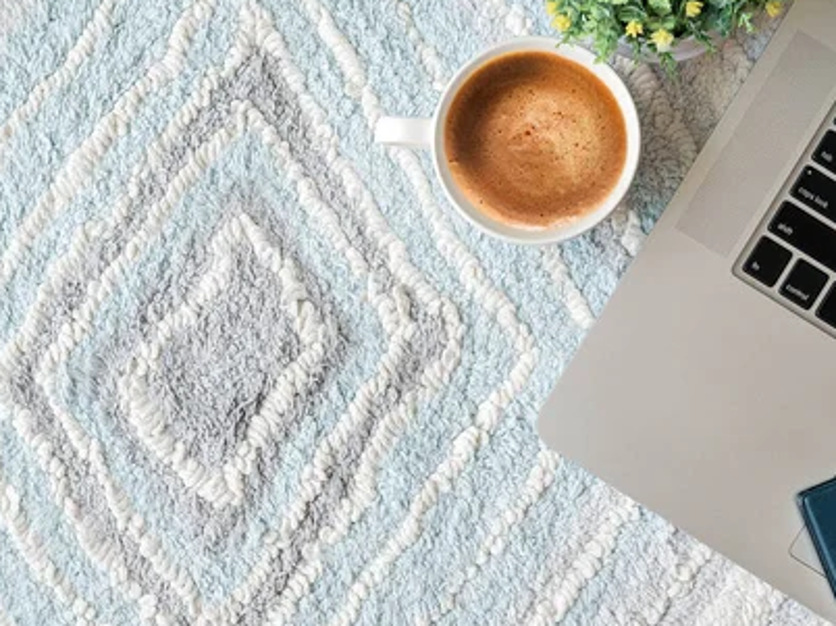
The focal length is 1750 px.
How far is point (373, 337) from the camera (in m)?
0.858
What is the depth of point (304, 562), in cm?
86.3
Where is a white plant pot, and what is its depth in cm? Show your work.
Position in the image: (674, 50)
Opposite edges: (618, 53), (718, 46)
Span in the image = sqrt((718 - 618)**2 + (53 - 46)**2) = 100 px
Physical span ~ 4.5 cm
Distance from the camera = focal length * physical span / span in the image = 1750 * 4.5 / 100 = 78.8 cm
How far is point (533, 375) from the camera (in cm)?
84.9
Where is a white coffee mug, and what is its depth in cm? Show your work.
Position in the image: (439, 152)
Opposite edges: (375, 136), (641, 146)
Span in the image = sqrt((641 - 375)**2 + (146 - 136)**2) = 266 px
Physical span ~ 12.1 cm
Distance from the camera = focal length * physical span / span in the image = 1750 * 12.1 / 266 = 79.6 cm
